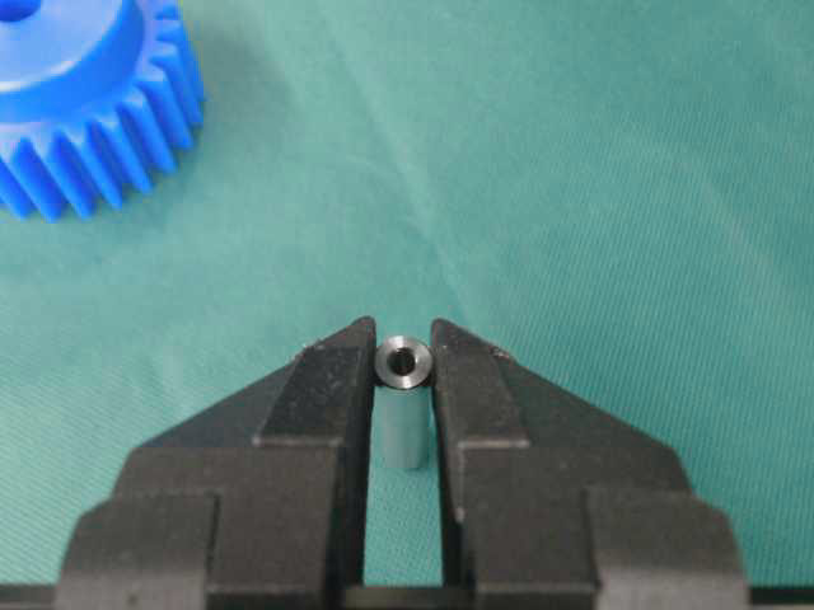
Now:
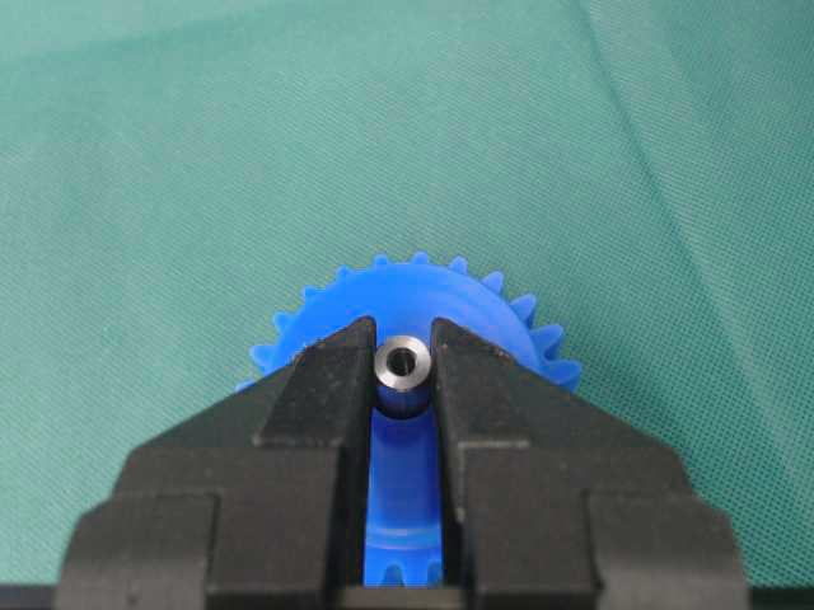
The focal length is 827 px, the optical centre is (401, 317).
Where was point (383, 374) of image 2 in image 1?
moved
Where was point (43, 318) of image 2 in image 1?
out of view
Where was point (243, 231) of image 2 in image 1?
out of view
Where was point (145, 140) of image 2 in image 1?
out of view
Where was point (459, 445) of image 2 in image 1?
on the gripper
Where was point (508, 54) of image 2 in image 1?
out of view
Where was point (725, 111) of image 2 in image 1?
out of view
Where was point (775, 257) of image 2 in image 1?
out of view
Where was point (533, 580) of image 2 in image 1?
on the gripper
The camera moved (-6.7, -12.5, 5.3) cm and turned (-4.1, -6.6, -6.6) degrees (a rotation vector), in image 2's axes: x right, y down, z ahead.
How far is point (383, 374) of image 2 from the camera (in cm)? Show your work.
Match in image 1: it moved, so can't triangulate
Depth by eye: about 14.0 cm
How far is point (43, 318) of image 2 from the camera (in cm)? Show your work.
Match in image 1: out of view, so can't triangulate
Depth by eye: about 23.4 cm
